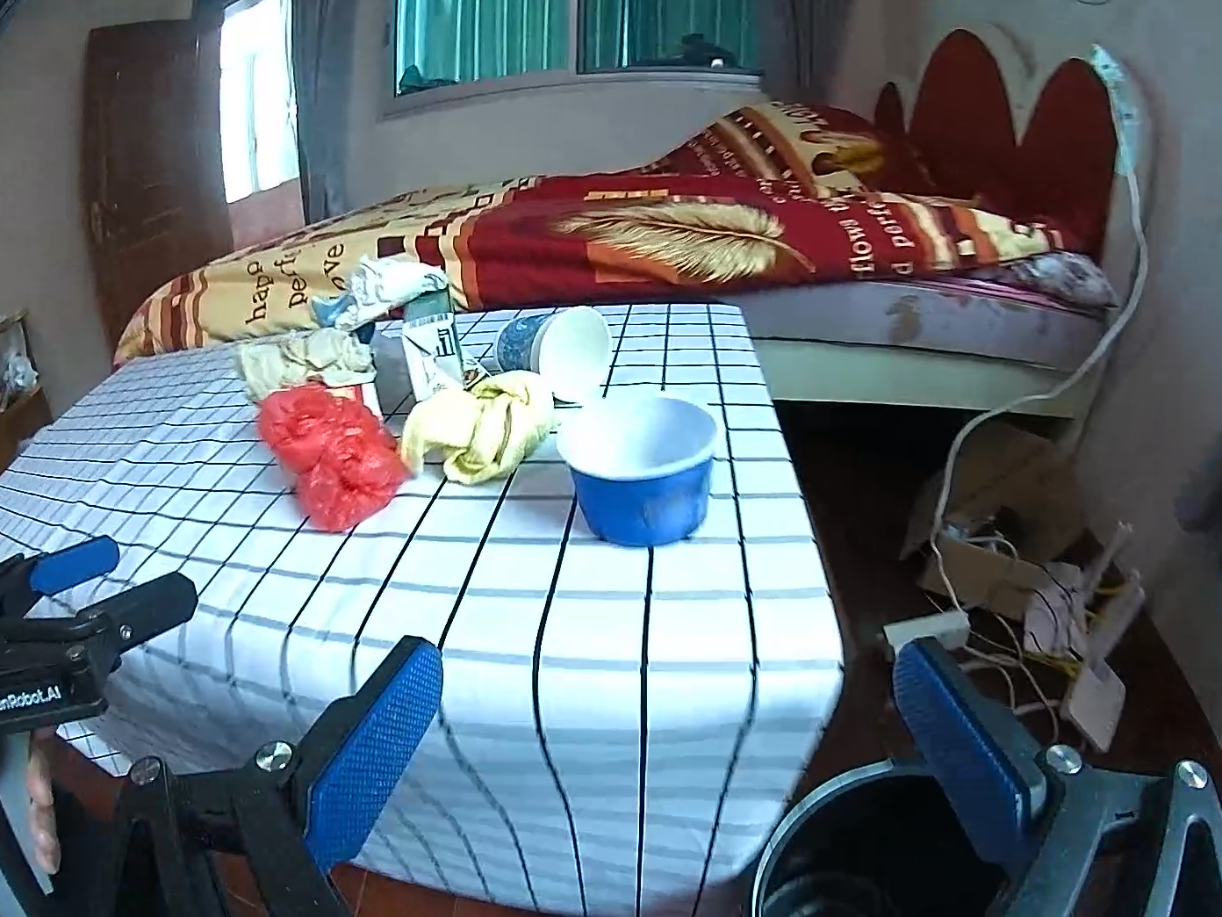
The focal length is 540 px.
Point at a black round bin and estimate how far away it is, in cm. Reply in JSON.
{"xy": [869, 891], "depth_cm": 42.0}
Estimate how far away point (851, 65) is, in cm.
153.9
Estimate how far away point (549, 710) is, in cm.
21.3
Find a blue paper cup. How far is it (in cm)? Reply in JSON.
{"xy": [659, 444], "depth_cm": 30.1}
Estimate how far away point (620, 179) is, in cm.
106.3
